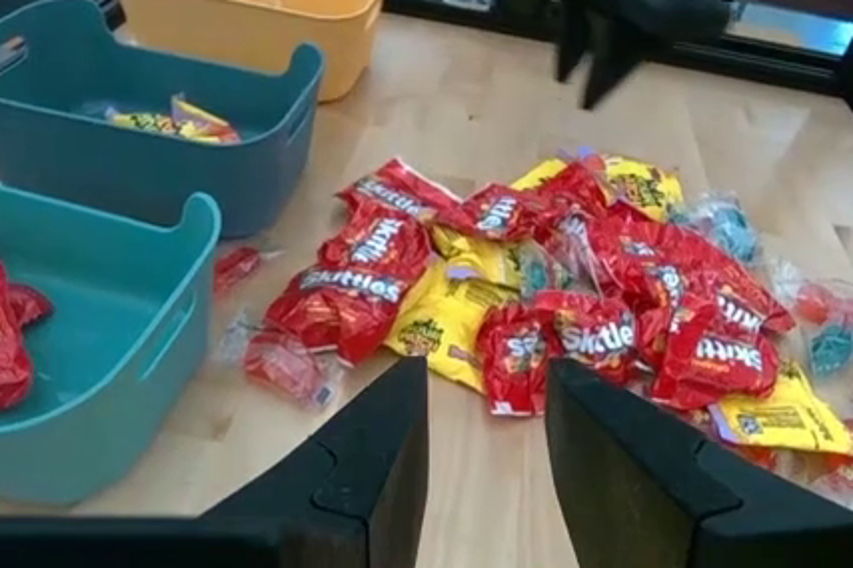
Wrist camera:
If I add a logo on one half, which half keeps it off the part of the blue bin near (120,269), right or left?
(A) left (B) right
(B)
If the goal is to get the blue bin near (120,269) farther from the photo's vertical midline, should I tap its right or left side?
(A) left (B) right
(B)
